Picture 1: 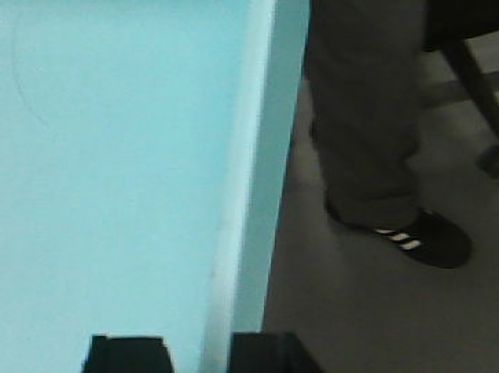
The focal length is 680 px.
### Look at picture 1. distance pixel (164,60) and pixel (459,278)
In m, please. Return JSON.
{"estimate_m": 1.18}

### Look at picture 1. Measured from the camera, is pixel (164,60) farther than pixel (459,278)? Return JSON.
{"estimate": false}

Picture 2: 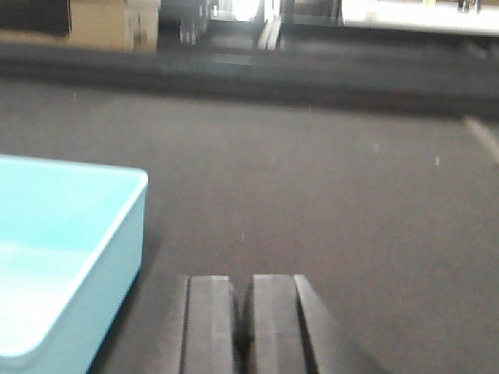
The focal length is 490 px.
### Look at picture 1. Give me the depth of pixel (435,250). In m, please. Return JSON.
{"estimate_m": 1.31}

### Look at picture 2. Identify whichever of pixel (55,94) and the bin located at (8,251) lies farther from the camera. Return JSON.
{"estimate": "pixel (55,94)"}

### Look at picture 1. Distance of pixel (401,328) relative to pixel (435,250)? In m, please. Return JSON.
{"estimate_m": 0.16}

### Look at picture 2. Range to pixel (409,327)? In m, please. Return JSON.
{"estimate_m": 0.46}

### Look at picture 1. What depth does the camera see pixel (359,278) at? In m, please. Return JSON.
{"estimate_m": 1.32}

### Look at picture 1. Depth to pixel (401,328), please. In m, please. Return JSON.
{"estimate_m": 1.26}

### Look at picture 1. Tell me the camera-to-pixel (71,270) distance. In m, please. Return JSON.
{"estimate_m": 0.21}

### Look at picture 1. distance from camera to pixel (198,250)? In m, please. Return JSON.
{"estimate_m": 0.22}

